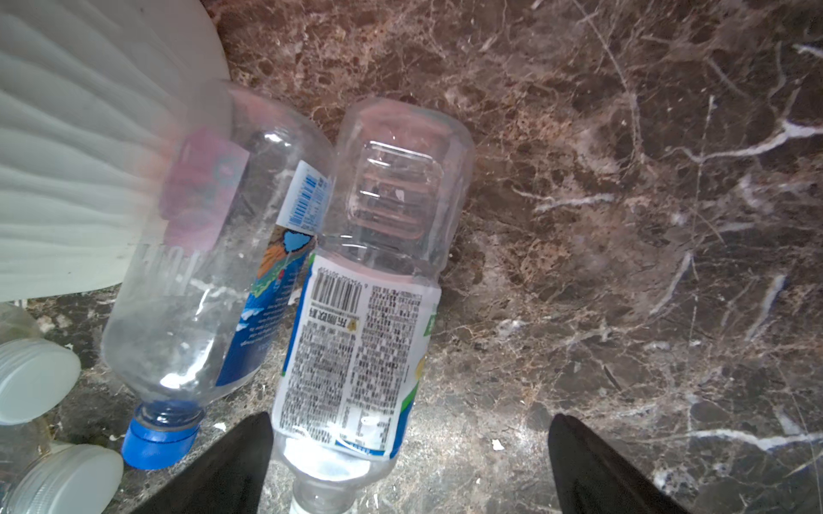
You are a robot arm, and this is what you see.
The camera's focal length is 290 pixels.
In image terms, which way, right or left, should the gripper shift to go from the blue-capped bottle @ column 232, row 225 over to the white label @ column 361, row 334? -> right
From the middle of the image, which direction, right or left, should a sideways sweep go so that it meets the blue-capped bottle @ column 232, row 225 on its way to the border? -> left
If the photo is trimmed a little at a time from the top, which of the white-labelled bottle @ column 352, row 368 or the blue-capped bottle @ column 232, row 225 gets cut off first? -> the blue-capped bottle
